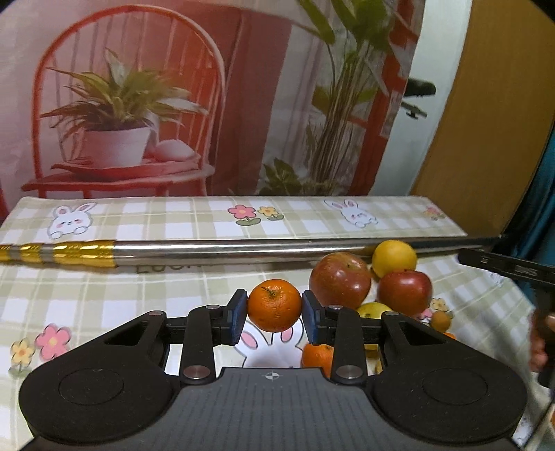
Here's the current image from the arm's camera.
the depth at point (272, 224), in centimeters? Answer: 37.4 cm
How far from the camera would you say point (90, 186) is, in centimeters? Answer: 45.7 cm
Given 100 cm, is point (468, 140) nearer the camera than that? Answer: yes
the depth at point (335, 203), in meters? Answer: 0.471 m
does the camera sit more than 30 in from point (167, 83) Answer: no
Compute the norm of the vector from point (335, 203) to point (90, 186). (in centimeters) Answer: 51.6 cm
